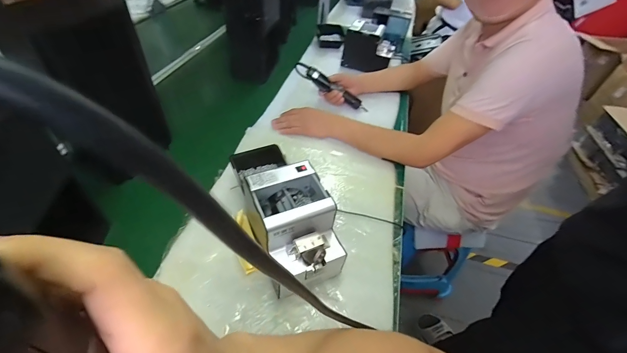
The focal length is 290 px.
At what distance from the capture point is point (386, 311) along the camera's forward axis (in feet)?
1.690

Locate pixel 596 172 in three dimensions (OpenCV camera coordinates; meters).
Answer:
(1.699, -0.020, 1.847)

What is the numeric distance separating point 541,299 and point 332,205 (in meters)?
0.502

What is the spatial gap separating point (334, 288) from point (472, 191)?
0.554 metres

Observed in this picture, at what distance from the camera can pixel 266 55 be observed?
998 millimetres

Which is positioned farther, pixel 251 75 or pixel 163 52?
pixel 163 52

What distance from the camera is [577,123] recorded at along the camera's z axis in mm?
1979

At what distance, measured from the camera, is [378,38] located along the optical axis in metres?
1.074

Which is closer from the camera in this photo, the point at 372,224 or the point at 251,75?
the point at 372,224

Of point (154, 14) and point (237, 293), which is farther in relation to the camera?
point (154, 14)

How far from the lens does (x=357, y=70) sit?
1183mm

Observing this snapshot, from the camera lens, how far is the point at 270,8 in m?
0.990

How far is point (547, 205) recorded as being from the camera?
178.1 centimetres

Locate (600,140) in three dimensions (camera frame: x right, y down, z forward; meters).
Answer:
(1.767, -0.220, 1.899)

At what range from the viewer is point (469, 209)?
885 millimetres

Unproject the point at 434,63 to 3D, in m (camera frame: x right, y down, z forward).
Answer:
(0.415, -0.385, 1.031)

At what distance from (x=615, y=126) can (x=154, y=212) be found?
2455mm

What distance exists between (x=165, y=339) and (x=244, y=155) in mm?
584

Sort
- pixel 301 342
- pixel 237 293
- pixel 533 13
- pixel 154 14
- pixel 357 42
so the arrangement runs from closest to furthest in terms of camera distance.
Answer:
1. pixel 301 342
2. pixel 237 293
3. pixel 533 13
4. pixel 357 42
5. pixel 154 14

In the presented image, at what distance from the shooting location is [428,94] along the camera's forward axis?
3.597 feet

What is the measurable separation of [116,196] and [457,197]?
0.904 m

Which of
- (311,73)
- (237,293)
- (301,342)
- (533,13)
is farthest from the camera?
(311,73)

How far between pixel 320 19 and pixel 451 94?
766 millimetres
